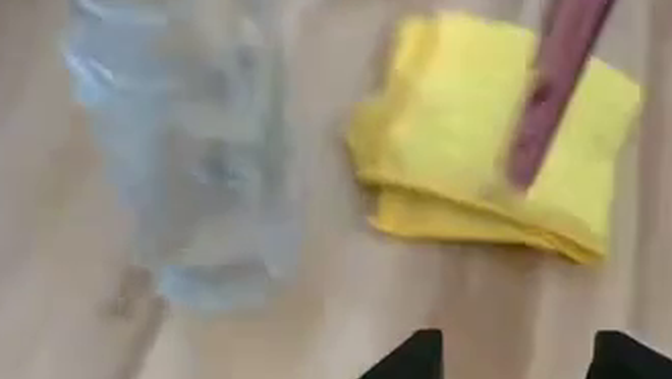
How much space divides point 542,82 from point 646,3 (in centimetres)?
38.1

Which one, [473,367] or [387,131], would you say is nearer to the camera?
[473,367]

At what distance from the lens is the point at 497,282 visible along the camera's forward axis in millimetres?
333

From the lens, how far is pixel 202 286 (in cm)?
30.8

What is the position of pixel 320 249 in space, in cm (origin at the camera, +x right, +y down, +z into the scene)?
(-0.7, 3.1, 34.4)

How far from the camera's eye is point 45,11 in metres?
0.433

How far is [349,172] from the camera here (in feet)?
1.217

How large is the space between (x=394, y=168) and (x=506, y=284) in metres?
0.085

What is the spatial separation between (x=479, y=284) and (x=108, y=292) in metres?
0.178

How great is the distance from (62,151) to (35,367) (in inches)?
4.61

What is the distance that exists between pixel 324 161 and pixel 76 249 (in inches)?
5.09

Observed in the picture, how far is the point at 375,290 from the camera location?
331 millimetres

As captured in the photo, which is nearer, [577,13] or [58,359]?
[577,13]

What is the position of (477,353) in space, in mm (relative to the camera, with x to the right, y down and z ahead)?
(69, 80, 312)

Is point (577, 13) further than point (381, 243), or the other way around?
point (381, 243)

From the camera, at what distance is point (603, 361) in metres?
0.092

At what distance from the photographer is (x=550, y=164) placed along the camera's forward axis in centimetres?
34.3

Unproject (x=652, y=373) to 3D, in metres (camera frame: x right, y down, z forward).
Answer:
(0.041, 0.024, 0.078)

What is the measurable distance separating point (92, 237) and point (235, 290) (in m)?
0.082

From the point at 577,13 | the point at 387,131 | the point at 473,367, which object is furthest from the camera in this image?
the point at 387,131

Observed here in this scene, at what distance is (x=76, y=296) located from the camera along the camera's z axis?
330mm

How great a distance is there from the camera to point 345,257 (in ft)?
1.120

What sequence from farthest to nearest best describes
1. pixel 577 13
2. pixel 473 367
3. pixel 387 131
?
pixel 387 131
pixel 473 367
pixel 577 13
